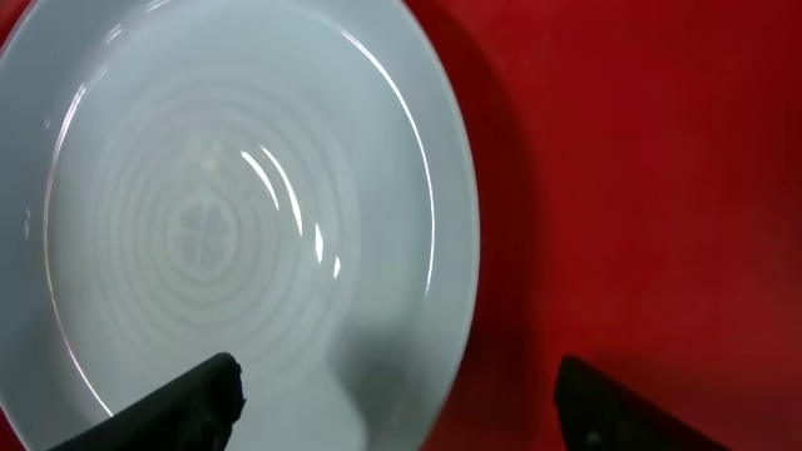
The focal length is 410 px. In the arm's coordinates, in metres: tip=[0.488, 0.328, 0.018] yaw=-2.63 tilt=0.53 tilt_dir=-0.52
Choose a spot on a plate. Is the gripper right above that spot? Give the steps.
Plate: pixel (238, 186)
Where the gripper would land: (409, 358)
Gap right in the picture ~ -0.060 m
Gap up in the picture ~ 0.047 m
Picture right, in the arm's axes = (cos(yaw), sin(yaw)) = (cos(-2.63), sin(-2.63)) = (-0.872, -0.490)
Picture up, in the arm's axes = (-sin(yaw), cos(yaw)) = (0.490, -0.872)
Move = gap right * picture right + gap up * picture up = -0.060 * (-0.872, -0.490) + 0.047 * (0.490, -0.872) = (0.075, -0.012) m
Goal = tip + move = (0.488, 0.328) + (0.075, -0.012) = (0.563, 0.316) m
Length of the move = sqrt(0.075**2 + (-0.012)**2) = 0.076 m
Lined up (within 0.02 m)? 0.076 >= 0.02, so no
